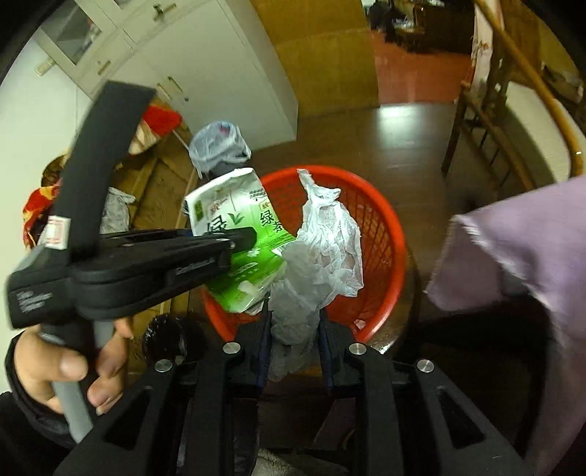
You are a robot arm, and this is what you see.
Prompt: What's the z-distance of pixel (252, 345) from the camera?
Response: 80 millimetres.

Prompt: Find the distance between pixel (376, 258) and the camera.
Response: 247 millimetres.

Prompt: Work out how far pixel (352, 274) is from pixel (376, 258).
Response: 143 millimetres.

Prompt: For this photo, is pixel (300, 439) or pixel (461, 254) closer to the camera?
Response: Pixel (461, 254).

